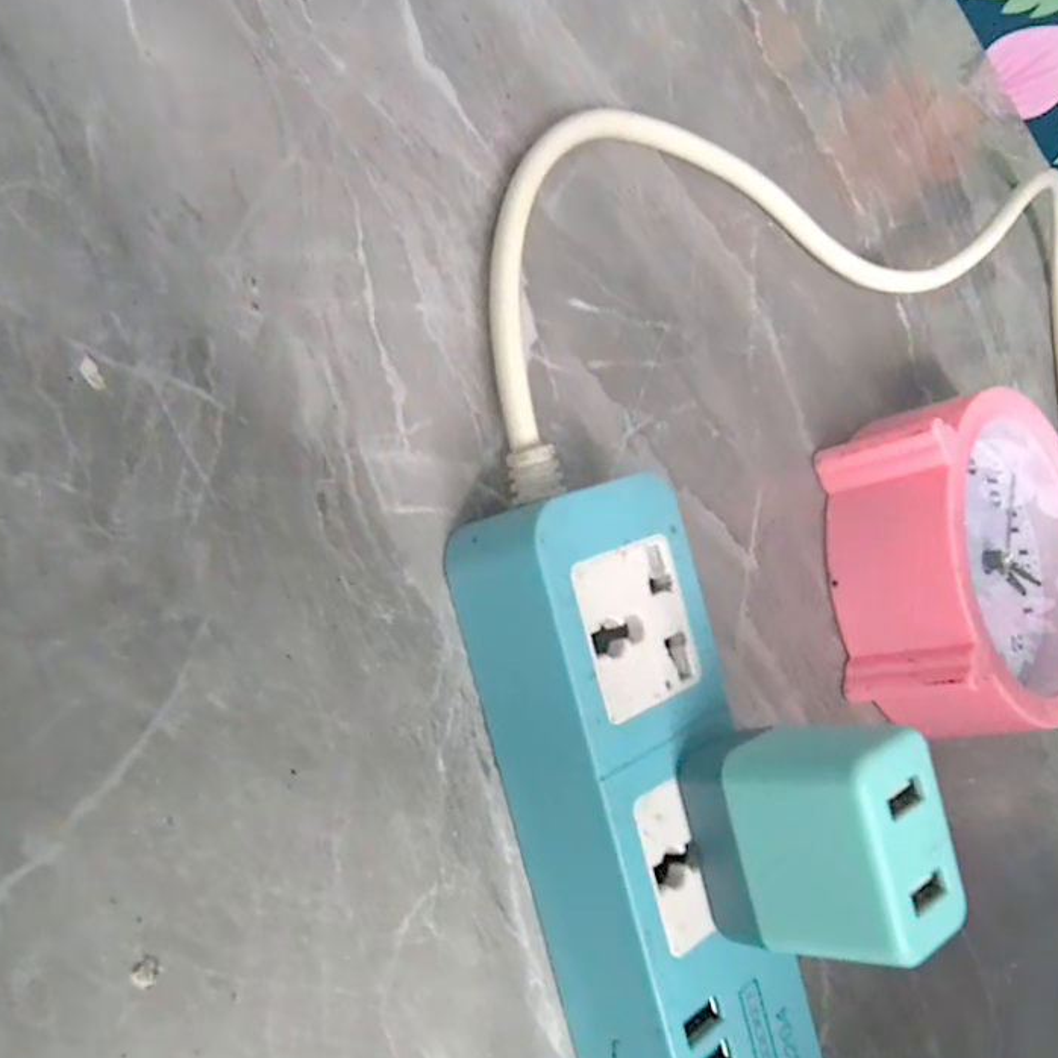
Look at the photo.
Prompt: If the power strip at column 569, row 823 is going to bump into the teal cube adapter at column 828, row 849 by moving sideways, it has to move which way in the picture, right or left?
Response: Right

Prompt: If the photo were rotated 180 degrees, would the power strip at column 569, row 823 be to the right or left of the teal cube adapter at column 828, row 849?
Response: Right

